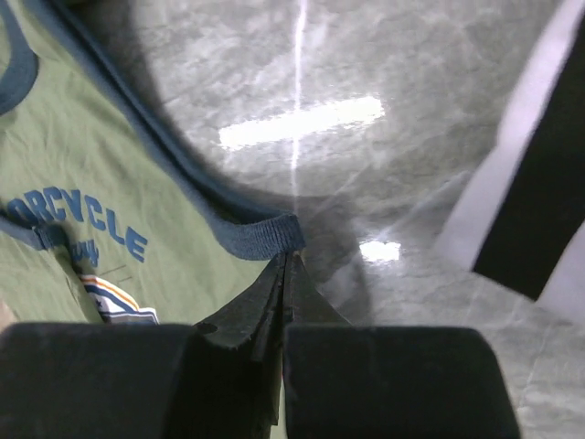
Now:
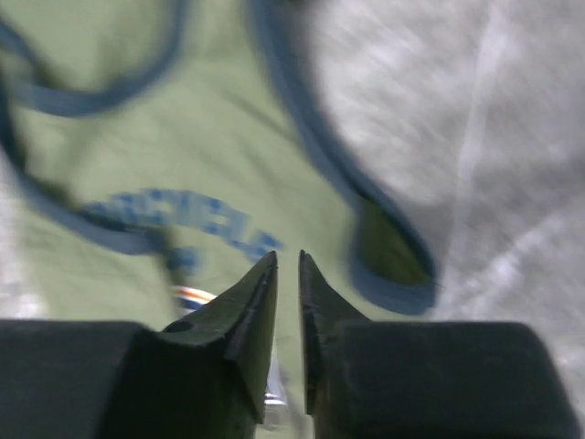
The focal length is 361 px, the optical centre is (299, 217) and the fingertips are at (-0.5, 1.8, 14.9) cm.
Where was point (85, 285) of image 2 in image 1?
[22, 274]
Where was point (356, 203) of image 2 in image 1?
[197, 199]
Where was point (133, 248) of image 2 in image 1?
[46, 242]
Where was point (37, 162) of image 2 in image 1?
out of view
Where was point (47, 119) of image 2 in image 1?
out of view
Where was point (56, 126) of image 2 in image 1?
out of view
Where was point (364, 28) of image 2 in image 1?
[184, 24]
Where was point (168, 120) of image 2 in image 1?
[45, 122]
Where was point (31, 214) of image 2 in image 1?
out of view
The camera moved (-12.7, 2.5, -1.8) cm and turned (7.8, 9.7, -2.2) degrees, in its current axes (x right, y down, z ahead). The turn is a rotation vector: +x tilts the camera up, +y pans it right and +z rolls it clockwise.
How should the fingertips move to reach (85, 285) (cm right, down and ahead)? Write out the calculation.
Match in image 1: (22, 274)
Lens distortion: small
Without the rotation = (22, 274) rotated by (-7.8, -9.7, 2.2) degrees = (-107, 326)
Disparity in x = -107 - 85 = -192 px
Pixels from centre = -107 - 299 = -406 px
Depth = (focal length * move right - pixels from centre * move ahead) / disparity = (361 * (-12.7) - (-406) * (-1.8)) / (-192) = (-4584.7 - 730.8) / (-192) = -5315.5 / (-192) = 27.7 cm
Right of the camera ≈ -16.7 cm
Down from the camera ≈ 5.3 cm
From the fingertips = (right, down, depth) - fingertips = (-16.7, 5.3, 27.7) - (-0.5, 1.8, 14.9) = (-16.2, 3.5, 12.8) cm
Would closing now pinch that exact spot? no
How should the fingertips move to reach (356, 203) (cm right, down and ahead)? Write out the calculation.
Match in image 1: (197, 199)
Lens distortion: small
Without the rotation = (197, 199) rotated by (-7.8, -9.7, 2.2) degrees = (127, 243)
Disparity in x = 127 - 356 = -229 px
Pixels from centre = 127 - 299 = -172 px
Depth = (focal length * move right - pixels from centre * move ahead) / disparity = (361 * (-12.7) - (-172) * (-1.8)) / (-229) = (-4584.7 - 309.6) / (-229) = -4894.3 / (-229) = 21.4 cm
Right of the camera = (x - centre x) * depth / focal length = (356 - 299) * 21.4 / 361 = 3.4 cm
Down from the camera = (y - centre y) * depth / focal length = (203 - 217) * 21.4 / 361 = -0.8 cm
From the fingertips = (right, down, depth) - fingertips = (3.4, -0.8, 21.4) - (-0.5, 1.8, 14.9) = (3.9, -2.6, 6.5) cm
Would closing now pinch that exact spot? no
